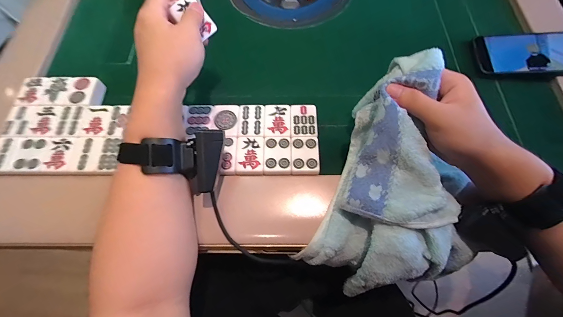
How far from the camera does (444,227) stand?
0.289 meters

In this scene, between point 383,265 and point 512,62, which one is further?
point 512,62

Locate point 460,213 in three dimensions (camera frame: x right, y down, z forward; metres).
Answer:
(0.200, 0.061, 0.303)

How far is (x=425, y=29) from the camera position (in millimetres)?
489

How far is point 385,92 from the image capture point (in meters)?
0.274

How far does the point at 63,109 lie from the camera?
1.255ft

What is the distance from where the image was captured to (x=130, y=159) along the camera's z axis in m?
0.269

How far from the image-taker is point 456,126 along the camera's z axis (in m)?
0.258

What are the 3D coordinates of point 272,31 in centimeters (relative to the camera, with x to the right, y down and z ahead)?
(-1.6, -22.7, 48.5)

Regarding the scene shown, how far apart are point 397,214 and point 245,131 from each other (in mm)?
211

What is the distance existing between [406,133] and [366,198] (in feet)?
0.257

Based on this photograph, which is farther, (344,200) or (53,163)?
(53,163)

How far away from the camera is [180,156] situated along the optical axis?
29.1 centimetres

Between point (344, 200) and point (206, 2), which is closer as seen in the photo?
point (344, 200)

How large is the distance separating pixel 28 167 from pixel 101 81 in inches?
6.24

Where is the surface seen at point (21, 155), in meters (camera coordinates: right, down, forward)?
(-0.340, -0.004, 0.356)

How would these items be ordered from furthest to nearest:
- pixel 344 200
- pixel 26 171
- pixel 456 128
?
pixel 26 171
pixel 344 200
pixel 456 128

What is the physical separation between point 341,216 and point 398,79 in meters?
0.161

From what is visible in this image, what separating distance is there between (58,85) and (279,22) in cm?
36.2

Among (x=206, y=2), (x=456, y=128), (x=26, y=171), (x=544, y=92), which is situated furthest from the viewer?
(x=206, y=2)

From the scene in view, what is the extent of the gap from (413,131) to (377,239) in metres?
0.120

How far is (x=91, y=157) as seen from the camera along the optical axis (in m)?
0.355

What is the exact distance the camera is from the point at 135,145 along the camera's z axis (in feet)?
0.882
